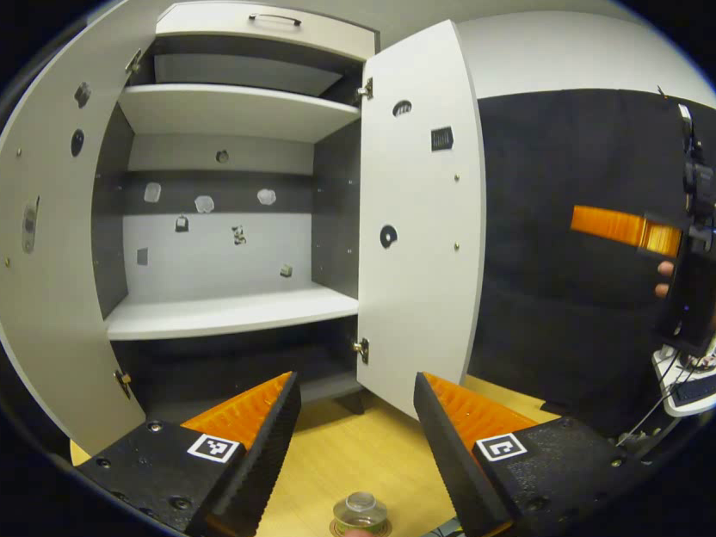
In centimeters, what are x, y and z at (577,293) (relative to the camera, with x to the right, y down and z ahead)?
(85.0, 11.8, 81.9)

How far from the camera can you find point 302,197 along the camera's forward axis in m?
0.691

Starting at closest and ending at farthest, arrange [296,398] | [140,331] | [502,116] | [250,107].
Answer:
[296,398] < [140,331] < [250,107] < [502,116]

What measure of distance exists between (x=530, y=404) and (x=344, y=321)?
0.560 m

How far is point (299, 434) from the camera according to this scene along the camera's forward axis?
503 millimetres

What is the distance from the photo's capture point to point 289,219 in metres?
0.683

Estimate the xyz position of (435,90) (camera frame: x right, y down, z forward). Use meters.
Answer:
(0.116, -0.298, 0.317)

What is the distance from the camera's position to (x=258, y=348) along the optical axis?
64.7 cm

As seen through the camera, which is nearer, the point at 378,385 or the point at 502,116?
the point at 378,385

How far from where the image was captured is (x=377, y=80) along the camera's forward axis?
0.415m

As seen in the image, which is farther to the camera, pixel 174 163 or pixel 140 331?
pixel 174 163

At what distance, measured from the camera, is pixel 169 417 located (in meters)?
0.330

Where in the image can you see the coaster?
[383,531]

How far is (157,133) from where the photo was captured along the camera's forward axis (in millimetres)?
441

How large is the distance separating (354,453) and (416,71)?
2.684 ft

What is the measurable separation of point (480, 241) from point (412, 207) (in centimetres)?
12.4

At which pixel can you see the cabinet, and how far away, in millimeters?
[230, 202], 586 millimeters

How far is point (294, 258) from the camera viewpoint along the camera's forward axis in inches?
28.15

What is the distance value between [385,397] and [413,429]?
18.0 cm
